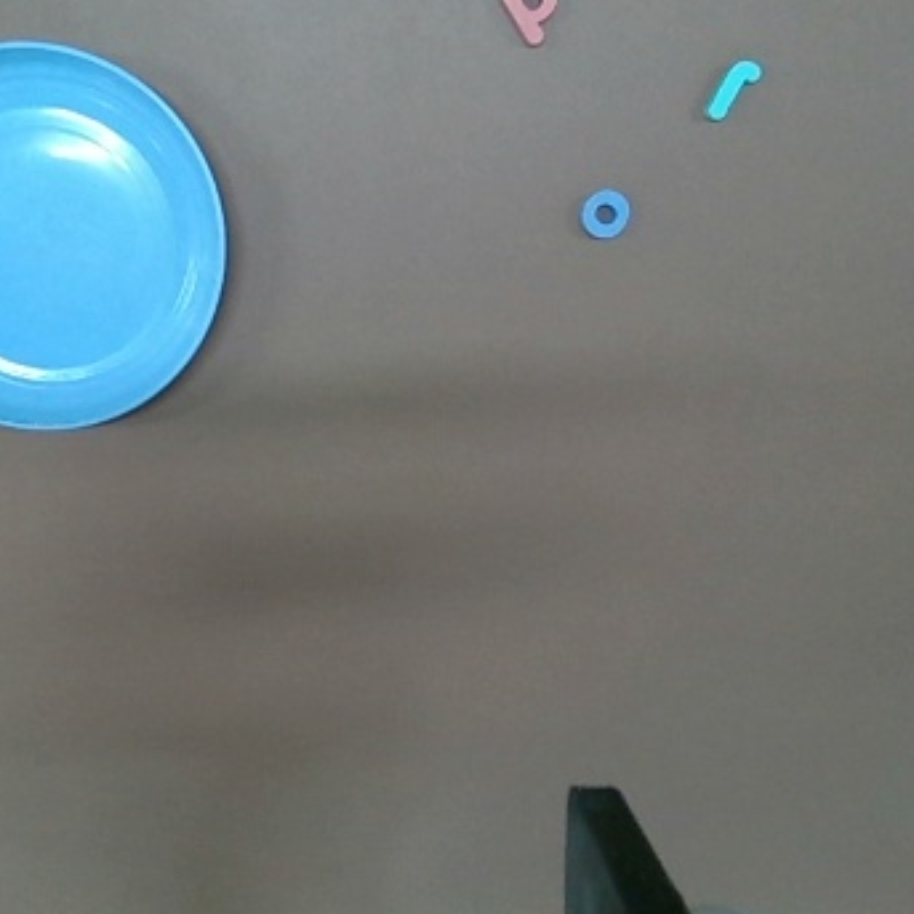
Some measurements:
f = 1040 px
- Quick one: lateral offset from the jaws to the blue plate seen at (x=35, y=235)?
- Left 14.7 cm
- need the TCP aimed at the blue plate, camera frame up or down?
- Up
- Going 51 cm along the direction the fingers point: short of the blue plate still? (Y/N)
- N
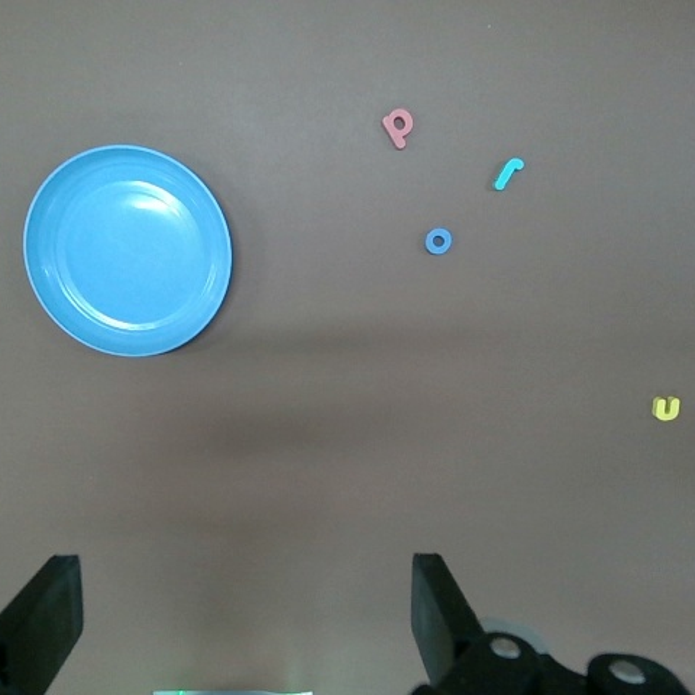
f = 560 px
- Quick one: lateral offset from the jaws to the blue plate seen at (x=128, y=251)?
- Left 14.2 cm
- need the TCP aimed at the blue plate, camera frame up or down?
- Up
- Going 100 cm along the direction the fingers point: short of the blue plate still? (Y/N)
- N
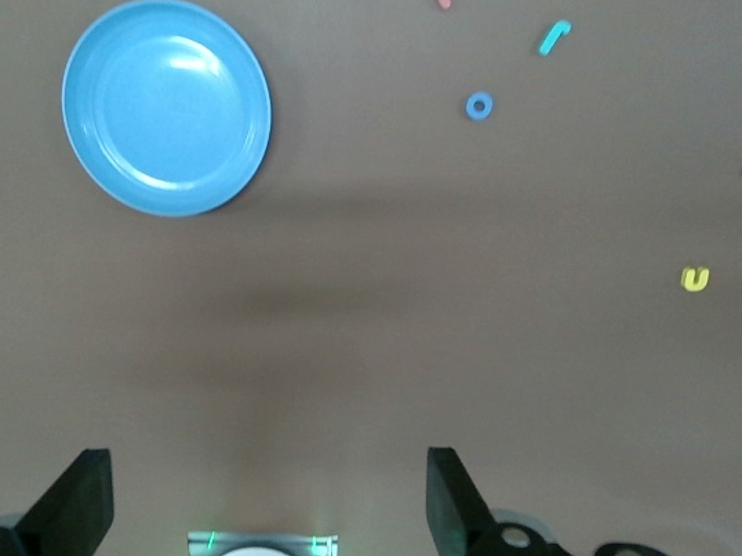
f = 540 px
- Quick one: lateral offset from the jaws to the blue plate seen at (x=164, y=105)?
- Left 12.6 cm
- need the TCP aimed at the blue plate, camera frame up or down?
- Up
- Going 24 cm along the direction the fingers point: short of the blue plate still? (Y/N)
- Y
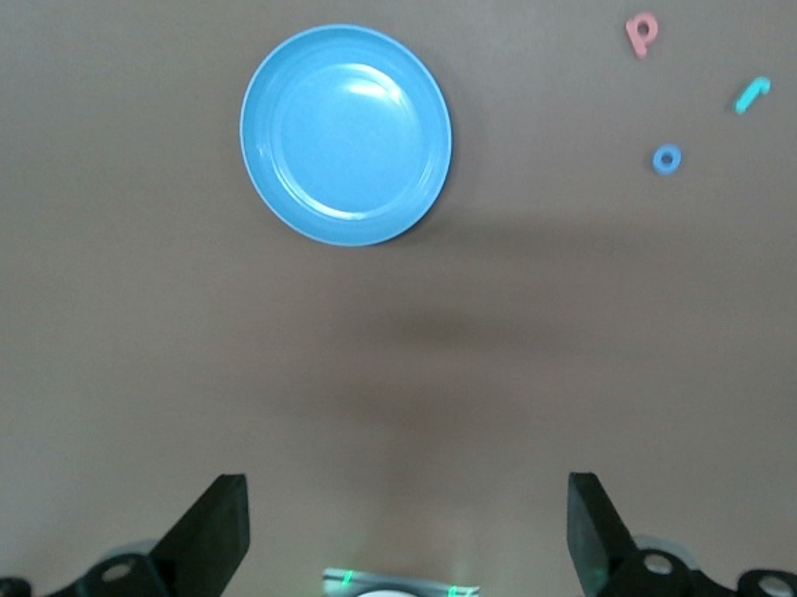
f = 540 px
- Quick one: lateral offset from the jaws to the blue plate seen at (x=346, y=135)?
- Left 8.3 cm
- need the TCP aimed at the blue plate seen at (x=346, y=135), camera frame up or down?
- Up
- Going 50 cm along the direction the fingers point: short of the blue plate seen at (x=346, y=135) still? (Y/N)
- N
